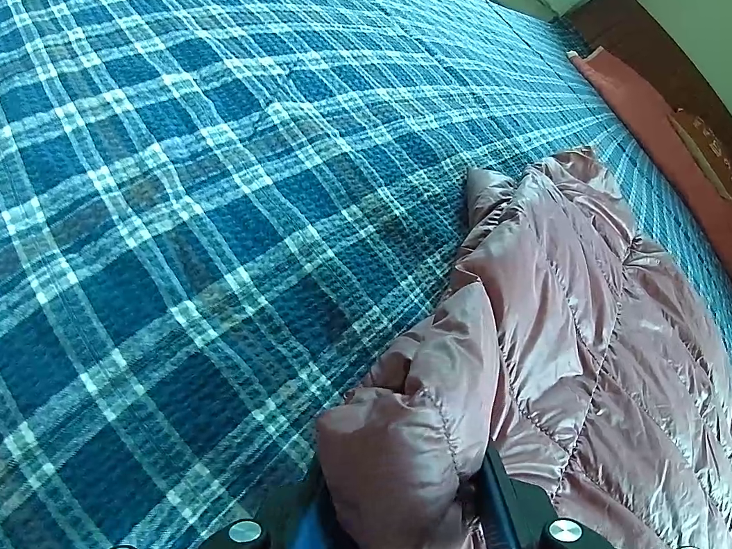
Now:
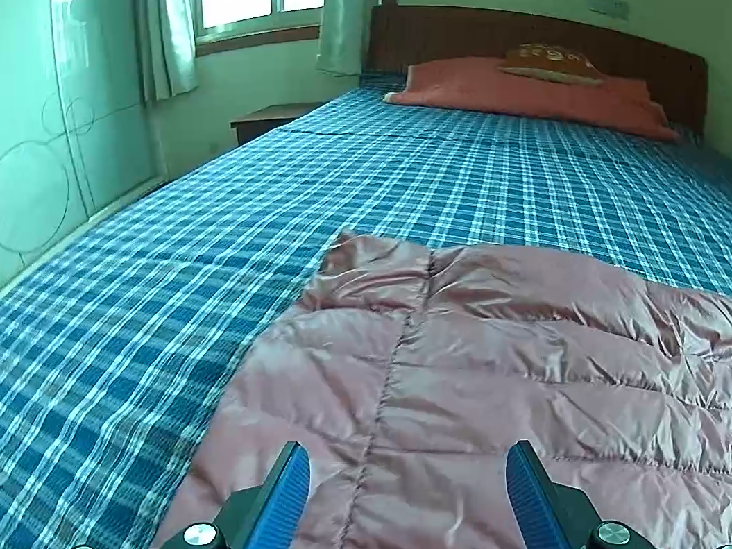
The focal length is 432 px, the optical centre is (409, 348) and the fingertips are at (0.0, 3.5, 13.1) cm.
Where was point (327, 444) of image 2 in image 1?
[577, 339]
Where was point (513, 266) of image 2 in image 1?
[689, 299]
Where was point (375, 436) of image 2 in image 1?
[607, 361]
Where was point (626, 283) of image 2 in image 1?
[731, 377]
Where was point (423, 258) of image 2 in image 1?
[631, 227]
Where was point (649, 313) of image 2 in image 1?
out of view
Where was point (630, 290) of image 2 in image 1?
[731, 384]
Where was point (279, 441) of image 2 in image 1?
[558, 306]
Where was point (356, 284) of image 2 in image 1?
[591, 203]
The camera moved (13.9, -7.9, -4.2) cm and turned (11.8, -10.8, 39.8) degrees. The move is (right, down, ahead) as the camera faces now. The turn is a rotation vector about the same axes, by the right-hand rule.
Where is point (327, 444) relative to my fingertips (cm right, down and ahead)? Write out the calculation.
Match in image 1: (577, 339)
Lens distortion: small
Without the rotation = (577, 339) rotated by (-11.8, 10.8, -39.8) degrees = (651, 281)
Parallax in x = 651 − 327 = 324 px
Pixels from centre = 651 − 409 = 242 px
Depth = (focal length × move right − pixels from centre × move ahead) ÷ parallax = (432 × 13.9 − 242 × (-4.2)) ÷ 324 = (6004.8 − (-1016.4)) ÷ 324 = 7021.2 ÷ 324 = 21.7 cm
Right of the camera ≈ -4.3 cm
Down from the camera ≈ 4.9 cm
From the fingertips = (right, down, depth) − fingertips = (-4.3, 4.9, 21.7) − (0.0, 3.5, 13.1) = (-4.3, 1.4, 8.6) cm
Is that point where the fingertips would close? no
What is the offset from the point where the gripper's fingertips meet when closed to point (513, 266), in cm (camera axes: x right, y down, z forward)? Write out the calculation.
Match in image 1: (689, 299)
Lens distortion: too large to triangulate
Estimated depth ≈ 31.1 cm
Right of the camera ≈ 7.7 cm
Down from the camera ≈ -6.1 cm
From the fingertips = (right, down, depth) − fingertips = (7.7, -6.1, 31.1) − (0.0, 3.5, 13.1) = (7.7, -9.6, 18.0) cm
Is that point where the fingertips would close? no
